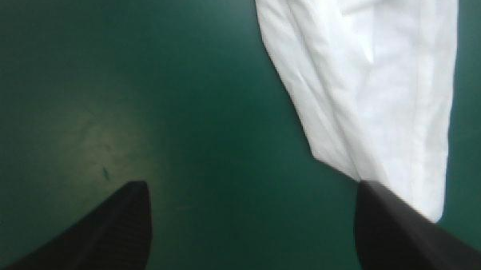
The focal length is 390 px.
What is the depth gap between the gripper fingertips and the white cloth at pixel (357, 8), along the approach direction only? Close to 125 mm.
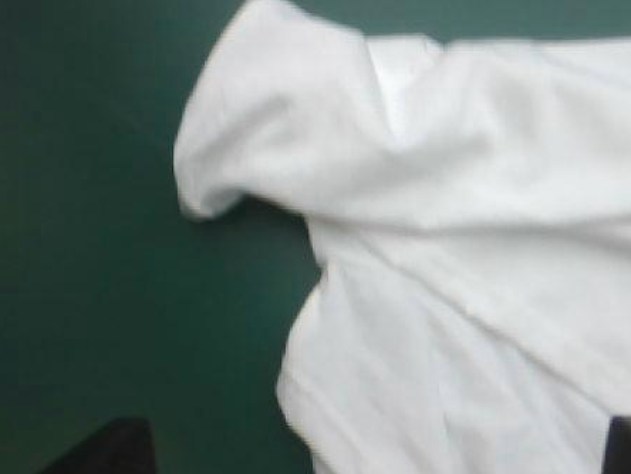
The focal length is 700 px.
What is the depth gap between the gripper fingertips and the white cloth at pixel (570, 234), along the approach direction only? Close to 213 mm.
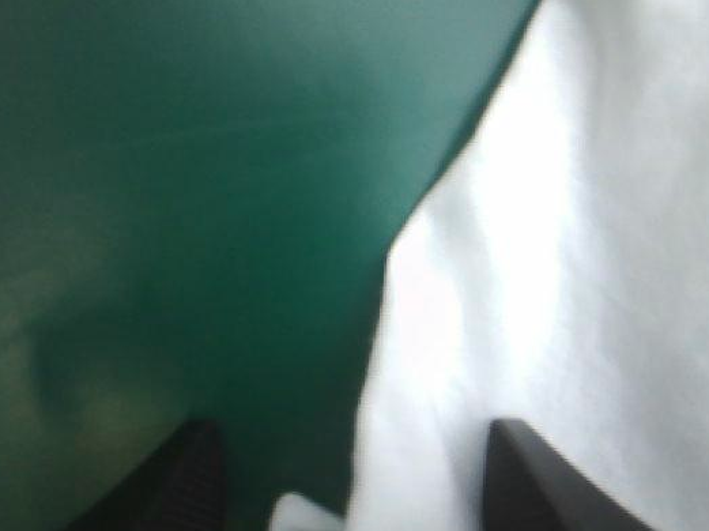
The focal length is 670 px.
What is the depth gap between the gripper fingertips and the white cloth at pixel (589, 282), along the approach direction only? Close to 11 mm.
